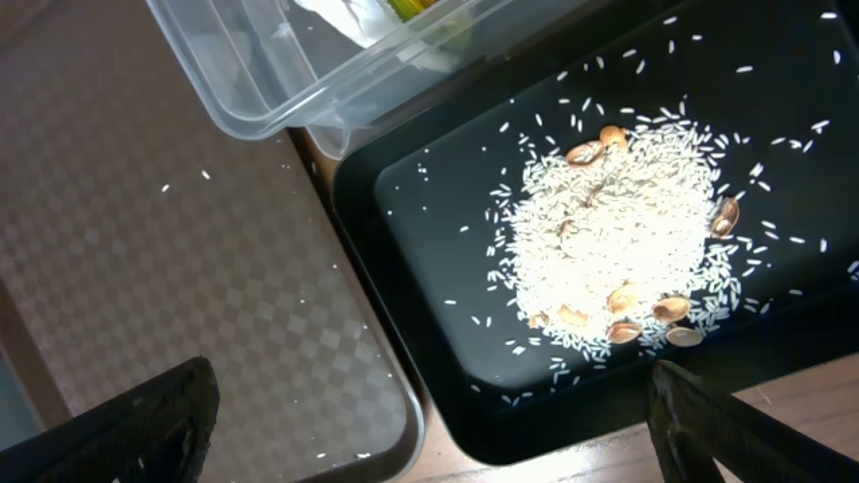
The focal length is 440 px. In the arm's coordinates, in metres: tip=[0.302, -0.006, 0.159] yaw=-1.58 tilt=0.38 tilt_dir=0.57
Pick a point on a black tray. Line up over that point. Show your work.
Black tray: at (422, 263)
Going straight down, the gripper lands at: (487, 268)
Error right in the image ≈ -0.039 m
Error up in the image ≈ 0.002 m
Image right, in the arm's axes = (cos(yaw), sin(yaw)) = (cos(-1.58), sin(-1.58)) = (-0.009, -1.000)
Image up, in the arm's axes = (-sin(yaw), cos(yaw)) = (1.000, -0.009)
Move = error right · image right + error up · image up = -0.039 · (-0.009, -1.000) + 0.002 · (1.000, -0.009) = (0.002, 0.039) m
Goal = tip + move = (0.302, -0.006) + (0.002, 0.039) = (0.304, 0.033) m
Length of the move = √(0.002² + 0.039²) = 0.039 m
Already lined up (within 0.02 m)? 0.039 ≥ 0.02, so no
